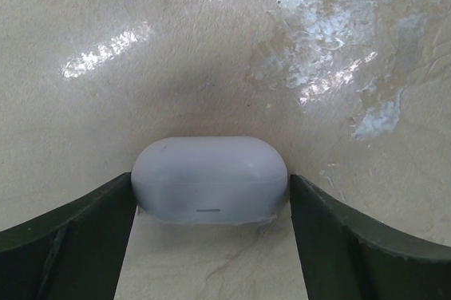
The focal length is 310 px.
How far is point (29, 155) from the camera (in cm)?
14.8
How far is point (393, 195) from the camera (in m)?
0.15
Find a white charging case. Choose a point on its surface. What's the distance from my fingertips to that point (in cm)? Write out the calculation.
Where the fingertips would meet: at (212, 178), depth: about 14.8 cm
White charging case: at (194, 179), depth: about 12.4 cm
Ahead = object depth - fingertip depth = 12.4 - 14.8 = -2.4 cm
Right of the fingertips: about -0.6 cm
Down from the fingertips: about -0.3 cm
Total distance = sqrt(ahead^2 + right^2 + down^2) = sqrt((-2.4)^2 + (-0.6)^2 + (-0.3)^2) = 2.5 cm
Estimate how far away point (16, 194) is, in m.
0.15
